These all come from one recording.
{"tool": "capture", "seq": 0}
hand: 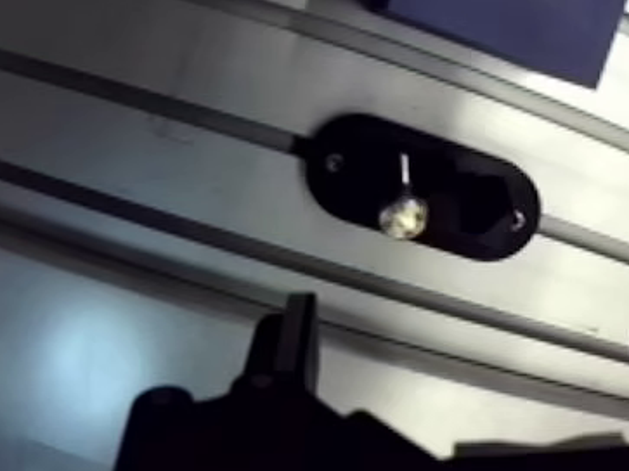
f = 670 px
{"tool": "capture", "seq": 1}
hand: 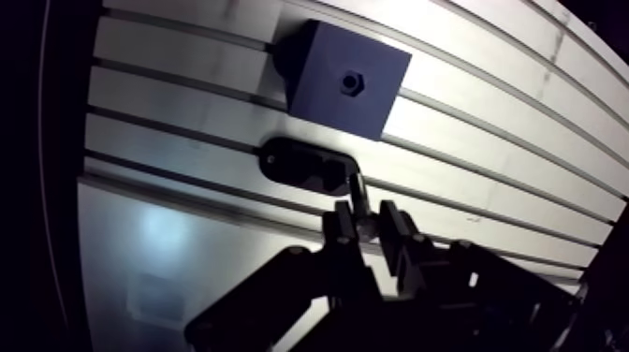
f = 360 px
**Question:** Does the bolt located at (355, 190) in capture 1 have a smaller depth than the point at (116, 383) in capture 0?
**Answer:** Yes

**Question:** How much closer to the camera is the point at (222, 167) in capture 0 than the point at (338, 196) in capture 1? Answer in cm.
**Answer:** 9.3

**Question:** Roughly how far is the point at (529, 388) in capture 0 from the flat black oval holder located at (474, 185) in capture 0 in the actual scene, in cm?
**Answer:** 11.2

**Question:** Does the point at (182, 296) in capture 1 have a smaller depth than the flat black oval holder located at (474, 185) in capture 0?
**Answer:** No

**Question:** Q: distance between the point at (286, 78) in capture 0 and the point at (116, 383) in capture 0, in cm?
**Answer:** 16.2

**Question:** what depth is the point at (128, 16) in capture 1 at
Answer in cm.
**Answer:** 28.4

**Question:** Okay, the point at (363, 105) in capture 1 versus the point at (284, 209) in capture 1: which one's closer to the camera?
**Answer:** point at (363, 105) in capture 1

